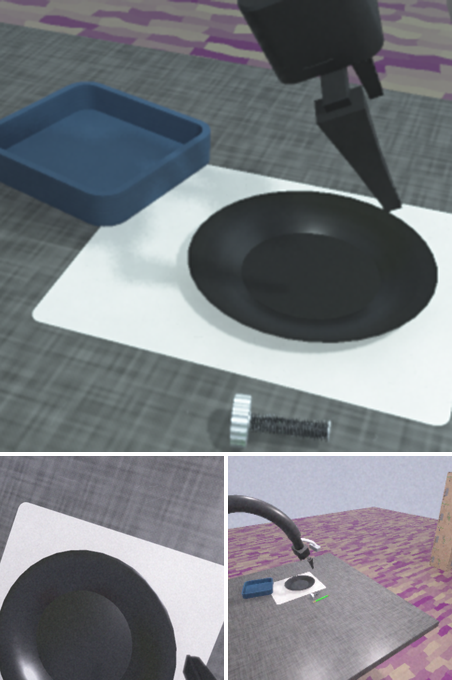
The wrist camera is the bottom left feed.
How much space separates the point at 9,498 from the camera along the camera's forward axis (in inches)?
9.78

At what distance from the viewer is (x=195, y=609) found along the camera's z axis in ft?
0.65

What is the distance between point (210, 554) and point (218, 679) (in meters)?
0.10

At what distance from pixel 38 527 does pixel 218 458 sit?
0.582ft

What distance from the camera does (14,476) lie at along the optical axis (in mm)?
248

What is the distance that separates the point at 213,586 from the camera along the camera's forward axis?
0.20 metres

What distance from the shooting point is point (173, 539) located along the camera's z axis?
0.21 metres

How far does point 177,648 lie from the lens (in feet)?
0.66

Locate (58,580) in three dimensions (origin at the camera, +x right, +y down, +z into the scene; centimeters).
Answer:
(-5.1, 1.2, 21.9)

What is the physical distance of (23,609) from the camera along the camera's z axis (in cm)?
22.5

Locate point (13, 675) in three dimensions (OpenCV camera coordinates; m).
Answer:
(-0.096, 0.105, 0.220)

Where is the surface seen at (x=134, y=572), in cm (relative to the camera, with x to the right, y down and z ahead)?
(1.9, 0.4, 19.5)

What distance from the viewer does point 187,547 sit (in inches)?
8.01

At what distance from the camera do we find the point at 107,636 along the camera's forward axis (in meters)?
0.21
